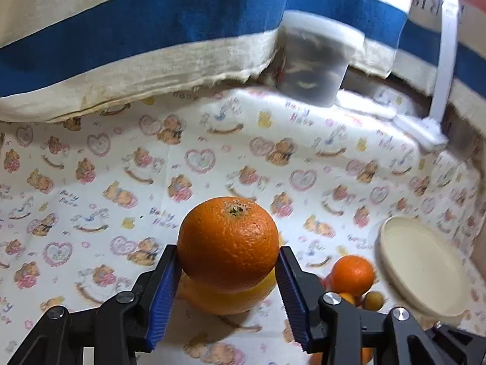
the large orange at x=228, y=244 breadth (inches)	1.8
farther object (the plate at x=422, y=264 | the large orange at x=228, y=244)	plate
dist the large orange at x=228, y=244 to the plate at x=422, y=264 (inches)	13.8
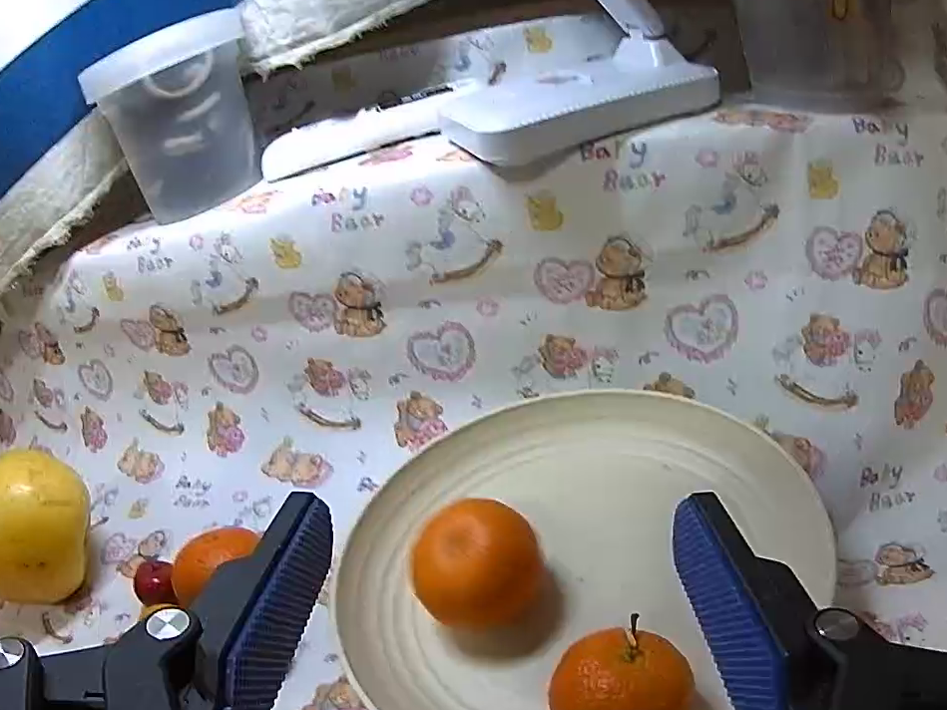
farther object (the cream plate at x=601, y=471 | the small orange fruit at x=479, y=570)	cream plate
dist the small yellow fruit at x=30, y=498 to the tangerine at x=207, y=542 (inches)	4.2
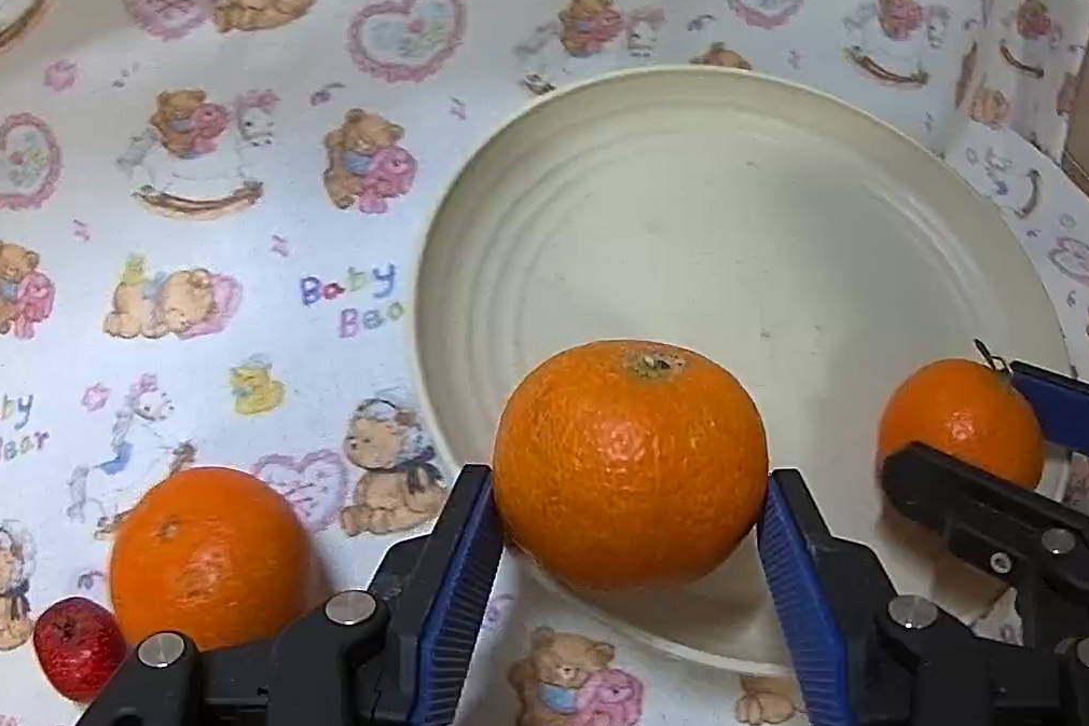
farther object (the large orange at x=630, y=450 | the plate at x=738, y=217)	plate
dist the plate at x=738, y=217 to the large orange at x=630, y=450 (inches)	5.1
